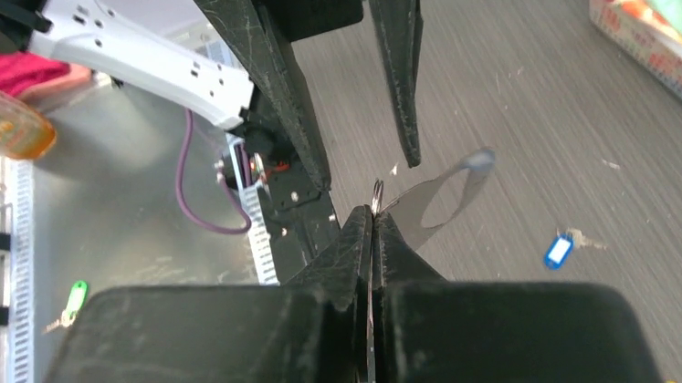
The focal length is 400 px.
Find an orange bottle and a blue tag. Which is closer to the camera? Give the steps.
Orange bottle: pixel (26, 129), depth ~ 61.5 cm
Blue tag: pixel (561, 246), depth ~ 49.6 cm
Comparison: 49.6 < 61.5
Closer to the camera: blue tag
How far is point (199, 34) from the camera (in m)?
0.715
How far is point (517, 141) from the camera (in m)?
0.557
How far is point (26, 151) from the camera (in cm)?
63.3
